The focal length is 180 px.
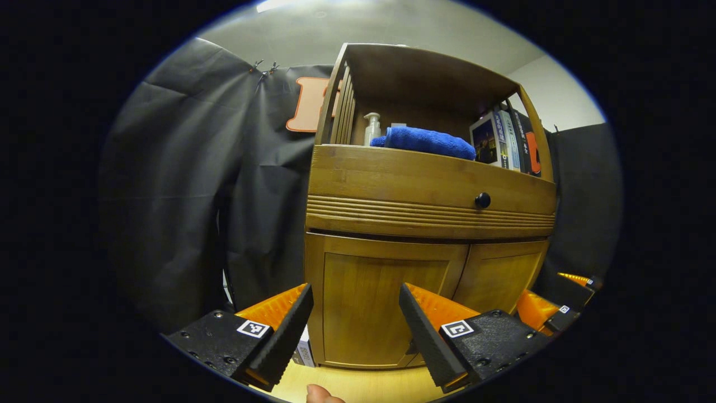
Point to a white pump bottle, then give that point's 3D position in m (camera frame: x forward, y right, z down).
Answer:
[372, 129], at (0.482, 0.038, -0.249)

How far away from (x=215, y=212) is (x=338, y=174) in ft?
1.57

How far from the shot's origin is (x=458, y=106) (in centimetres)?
54.1

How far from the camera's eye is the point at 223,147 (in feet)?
1.49

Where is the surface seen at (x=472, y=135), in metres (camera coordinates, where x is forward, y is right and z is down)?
(0.532, 0.427, -0.295)

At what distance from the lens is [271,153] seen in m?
0.59

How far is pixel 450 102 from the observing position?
1.737ft

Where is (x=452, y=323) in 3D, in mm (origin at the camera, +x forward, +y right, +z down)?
(66, 50, 73)

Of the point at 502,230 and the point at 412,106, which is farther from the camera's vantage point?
the point at 412,106

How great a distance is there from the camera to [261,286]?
1.893ft

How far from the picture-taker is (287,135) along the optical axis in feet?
2.00

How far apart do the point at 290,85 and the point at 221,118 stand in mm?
361

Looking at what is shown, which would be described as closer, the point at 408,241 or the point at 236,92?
the point at 408,241

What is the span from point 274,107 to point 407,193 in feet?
2.33

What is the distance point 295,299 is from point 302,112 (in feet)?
2.40

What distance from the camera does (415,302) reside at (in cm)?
10.6

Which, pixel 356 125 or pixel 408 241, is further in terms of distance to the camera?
pixel 356 125

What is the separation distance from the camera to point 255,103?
56.2cm
